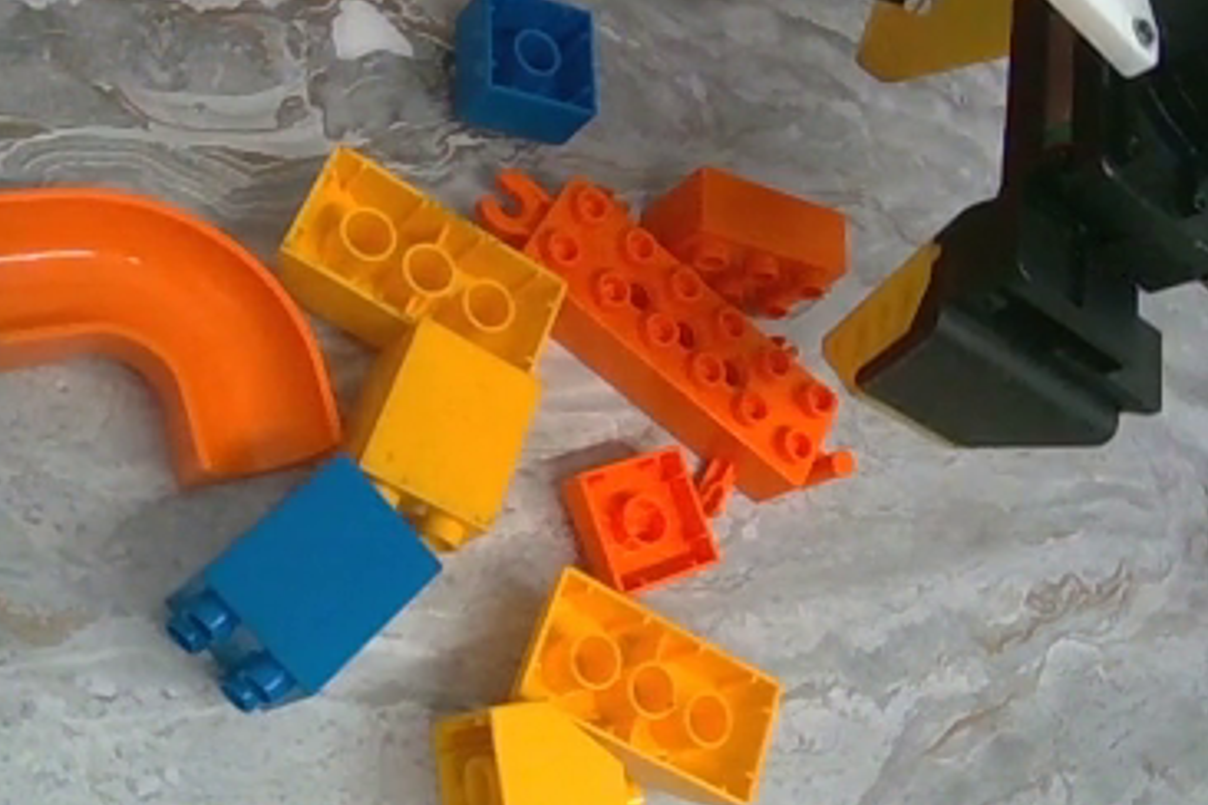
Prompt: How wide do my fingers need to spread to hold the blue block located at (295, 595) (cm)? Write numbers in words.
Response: three centimetres

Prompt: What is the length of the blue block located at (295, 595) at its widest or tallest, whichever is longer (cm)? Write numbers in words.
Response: five centimetres

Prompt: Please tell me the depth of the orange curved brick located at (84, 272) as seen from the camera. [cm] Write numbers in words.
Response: twenty-six centimetres

